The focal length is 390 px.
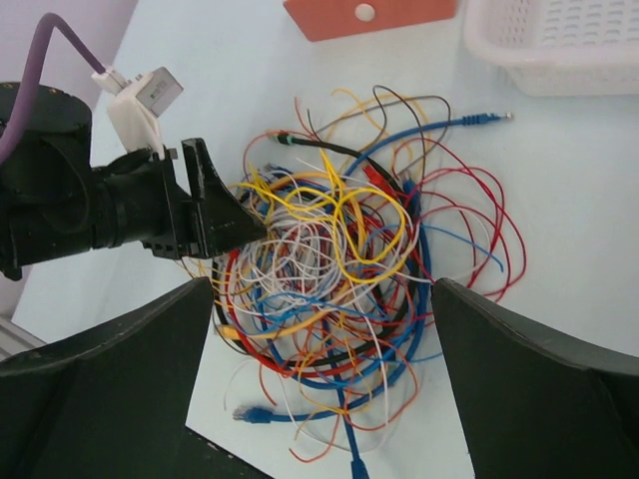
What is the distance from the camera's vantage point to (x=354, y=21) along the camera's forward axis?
444mm

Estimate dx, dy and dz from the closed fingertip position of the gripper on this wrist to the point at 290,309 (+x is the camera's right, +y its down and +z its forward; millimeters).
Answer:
(-32, 49, 232)

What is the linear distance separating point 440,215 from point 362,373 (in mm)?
160

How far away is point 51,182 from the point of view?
0.777 ft

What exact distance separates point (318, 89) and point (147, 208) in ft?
0.88

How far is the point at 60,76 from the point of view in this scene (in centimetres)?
67.5

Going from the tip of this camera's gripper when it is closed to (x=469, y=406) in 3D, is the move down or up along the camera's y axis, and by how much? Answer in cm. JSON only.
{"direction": "down", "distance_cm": 3.1}

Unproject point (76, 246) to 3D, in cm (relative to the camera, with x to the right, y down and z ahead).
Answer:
(-17.1, 0.3, 26.7)

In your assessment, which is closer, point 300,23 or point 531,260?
point 531,260

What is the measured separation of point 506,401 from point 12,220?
11.01 inches

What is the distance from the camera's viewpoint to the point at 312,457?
1.180 ft

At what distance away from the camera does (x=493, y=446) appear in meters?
0.10

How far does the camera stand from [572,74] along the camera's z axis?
11.38 inches

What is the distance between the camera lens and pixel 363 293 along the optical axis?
35.1cm

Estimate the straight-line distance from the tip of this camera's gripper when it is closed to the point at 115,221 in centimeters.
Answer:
20.0

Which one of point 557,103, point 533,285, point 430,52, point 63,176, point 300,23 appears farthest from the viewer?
point 300,23

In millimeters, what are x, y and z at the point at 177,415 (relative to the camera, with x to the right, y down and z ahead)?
(-44, 52, 115)

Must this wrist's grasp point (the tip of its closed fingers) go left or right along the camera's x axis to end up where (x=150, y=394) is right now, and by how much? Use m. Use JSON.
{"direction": "left", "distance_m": 0.043}

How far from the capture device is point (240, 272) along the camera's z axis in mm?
431

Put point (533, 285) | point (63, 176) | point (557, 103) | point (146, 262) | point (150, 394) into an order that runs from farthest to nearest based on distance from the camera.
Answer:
point (146, 262) > point (557, 103) > point (533, 285) > point (63, 176) > point (150, 394)

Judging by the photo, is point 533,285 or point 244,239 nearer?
point 533,285

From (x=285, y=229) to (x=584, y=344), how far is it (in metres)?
0.35

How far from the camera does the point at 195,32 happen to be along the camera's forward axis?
61.7 cm

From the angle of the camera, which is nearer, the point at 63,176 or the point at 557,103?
the point at 63,176

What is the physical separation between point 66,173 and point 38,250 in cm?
5.5

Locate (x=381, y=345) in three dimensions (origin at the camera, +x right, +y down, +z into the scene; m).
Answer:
(0.050, 0.090, 0.339)

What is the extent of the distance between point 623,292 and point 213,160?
0.46 metres
